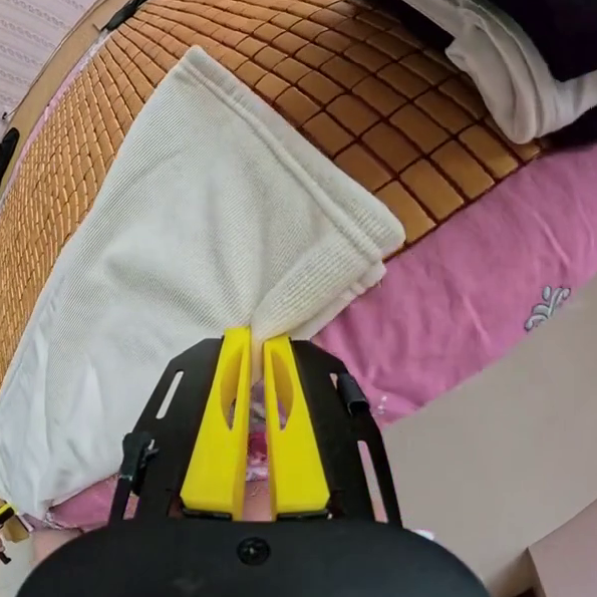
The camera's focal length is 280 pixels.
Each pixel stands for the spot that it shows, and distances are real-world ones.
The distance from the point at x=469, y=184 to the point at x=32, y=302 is 63 cm.
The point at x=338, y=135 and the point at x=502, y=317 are 16 cm apart.
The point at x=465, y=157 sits 15 cm from the camera.
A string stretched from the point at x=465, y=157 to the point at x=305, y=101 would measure 13 cm.
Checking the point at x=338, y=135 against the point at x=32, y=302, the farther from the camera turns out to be the point at x=32, y=302.
